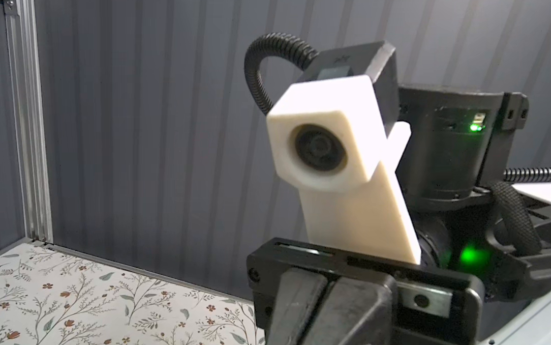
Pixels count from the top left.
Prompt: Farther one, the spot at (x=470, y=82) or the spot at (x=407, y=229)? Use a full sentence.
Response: Comparing the spot at (x=407, y=229) and the spot at (x=470, y=82), the more distant object is the spot at (x=470, y=82).

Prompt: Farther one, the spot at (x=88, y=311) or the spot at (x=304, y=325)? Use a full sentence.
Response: Comparing the spot at (x=304, y=325) and the spot at (x=88, y=311), the more distant object is the spot at (x=88, y=311).

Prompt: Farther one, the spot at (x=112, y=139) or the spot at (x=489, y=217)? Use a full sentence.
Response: Comparing the spot at (x=489, y=217) and the spot at (x=112, y=139), the more distant object is the spot at (x=112, y=139).

